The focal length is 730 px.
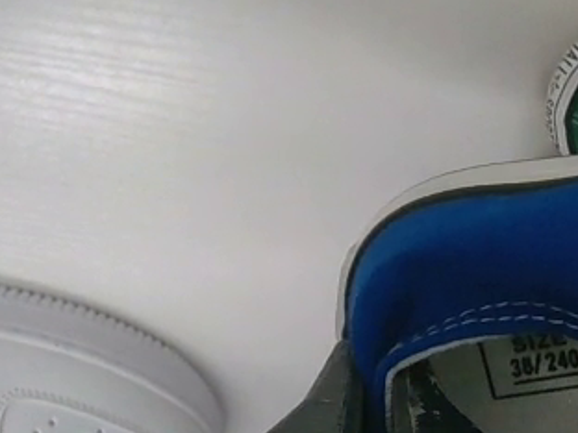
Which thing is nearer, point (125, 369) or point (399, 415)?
point (399, 415)

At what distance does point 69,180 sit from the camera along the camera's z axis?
0.319 meters

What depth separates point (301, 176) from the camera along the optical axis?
0.325 m

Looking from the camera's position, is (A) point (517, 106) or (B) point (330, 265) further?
(B) point (330, 265)

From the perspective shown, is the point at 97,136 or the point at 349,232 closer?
the point at 97,136

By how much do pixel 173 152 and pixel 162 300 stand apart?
74 mm

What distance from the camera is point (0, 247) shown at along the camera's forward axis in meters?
0.331

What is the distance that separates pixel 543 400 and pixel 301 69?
194 millimetres

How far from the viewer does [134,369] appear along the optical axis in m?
0.334

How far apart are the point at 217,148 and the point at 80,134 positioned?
54 millimetres

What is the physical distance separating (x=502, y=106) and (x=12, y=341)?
23.1 cm

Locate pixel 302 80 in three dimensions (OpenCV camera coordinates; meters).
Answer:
(0.007, -0.056, 0.306)

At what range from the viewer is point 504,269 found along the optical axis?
120 millimetres

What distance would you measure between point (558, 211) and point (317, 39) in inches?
7.66

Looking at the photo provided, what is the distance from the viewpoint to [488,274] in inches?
4.74

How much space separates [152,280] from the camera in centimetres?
34.3

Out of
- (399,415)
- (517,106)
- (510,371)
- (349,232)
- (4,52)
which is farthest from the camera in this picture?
(349,232)

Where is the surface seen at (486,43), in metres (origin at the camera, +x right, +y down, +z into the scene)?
(0.084, -0.074, 0.304)

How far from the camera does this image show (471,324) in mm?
116

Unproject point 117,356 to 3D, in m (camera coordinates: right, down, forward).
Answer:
(-0.075, 0.062, 0.333)

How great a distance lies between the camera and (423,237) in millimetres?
127

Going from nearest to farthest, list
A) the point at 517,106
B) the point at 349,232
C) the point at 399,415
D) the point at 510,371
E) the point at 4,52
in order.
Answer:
the point at 399,415, the point at 510,371, the point at 4,52, the point at 517,106, the point at 349,232

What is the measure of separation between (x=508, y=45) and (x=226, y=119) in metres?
0.123
